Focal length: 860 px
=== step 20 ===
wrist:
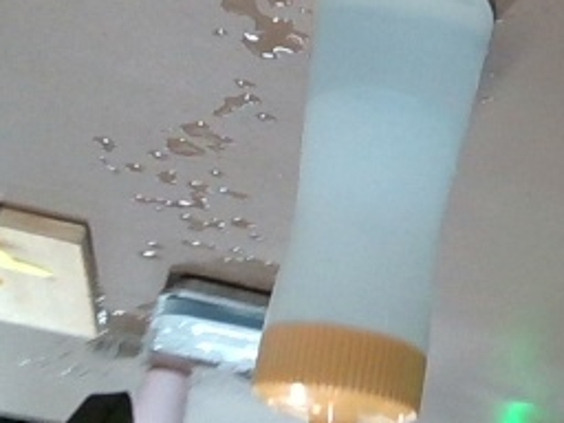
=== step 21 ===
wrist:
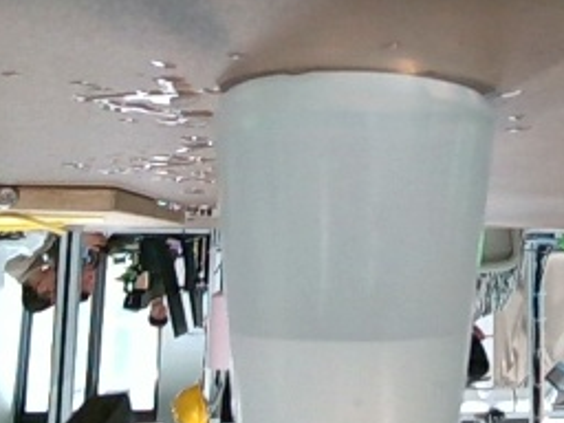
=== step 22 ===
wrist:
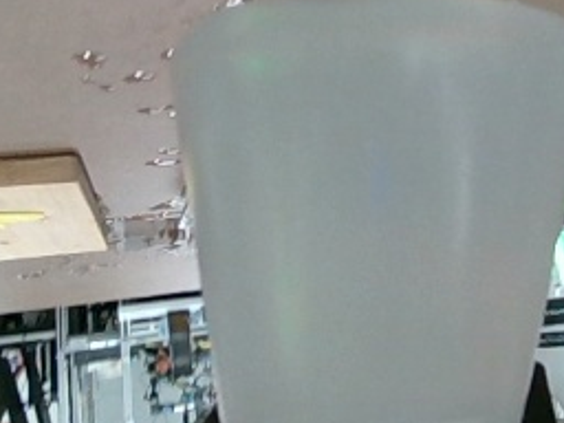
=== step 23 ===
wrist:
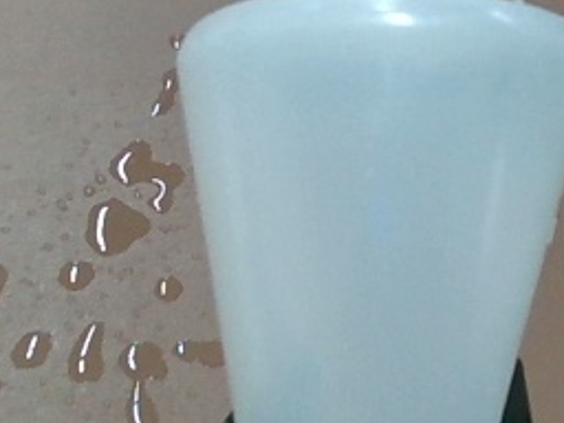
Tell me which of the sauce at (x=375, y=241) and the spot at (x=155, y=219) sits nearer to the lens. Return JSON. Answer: {"estimate": "sauce at (x=375, y=241)"}
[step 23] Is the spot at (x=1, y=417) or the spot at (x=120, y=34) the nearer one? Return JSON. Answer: {"estimate": "spot at (x=1, y=417)"}
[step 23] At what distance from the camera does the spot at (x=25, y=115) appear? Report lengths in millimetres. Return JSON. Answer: {"estimate_mm": 393}
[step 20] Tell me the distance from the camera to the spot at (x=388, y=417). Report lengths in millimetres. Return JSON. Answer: {"estimate_mm": 263}
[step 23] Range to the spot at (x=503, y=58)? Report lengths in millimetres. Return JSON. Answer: {"estimate_mm": 125}
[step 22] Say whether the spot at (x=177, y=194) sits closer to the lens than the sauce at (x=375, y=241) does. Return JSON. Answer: {"estimate": false}
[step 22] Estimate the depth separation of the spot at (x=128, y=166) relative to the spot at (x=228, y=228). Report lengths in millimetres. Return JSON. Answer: {"estimate_mm": 428}
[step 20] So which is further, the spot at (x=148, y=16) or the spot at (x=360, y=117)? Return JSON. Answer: {"estimate": "spot at (x=148, y=16)"}
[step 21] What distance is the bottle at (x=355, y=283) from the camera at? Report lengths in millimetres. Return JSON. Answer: {"estimate_mm": 191}
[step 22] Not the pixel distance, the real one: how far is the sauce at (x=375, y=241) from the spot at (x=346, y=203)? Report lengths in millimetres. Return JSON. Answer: {"estimate_mm": 6}
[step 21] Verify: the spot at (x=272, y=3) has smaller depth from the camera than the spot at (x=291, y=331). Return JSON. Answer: {"estimate": true}
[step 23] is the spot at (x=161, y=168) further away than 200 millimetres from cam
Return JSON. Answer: {"estimate": true}
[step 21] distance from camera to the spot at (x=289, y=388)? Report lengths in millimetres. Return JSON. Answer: {"estimate_mm": 196}
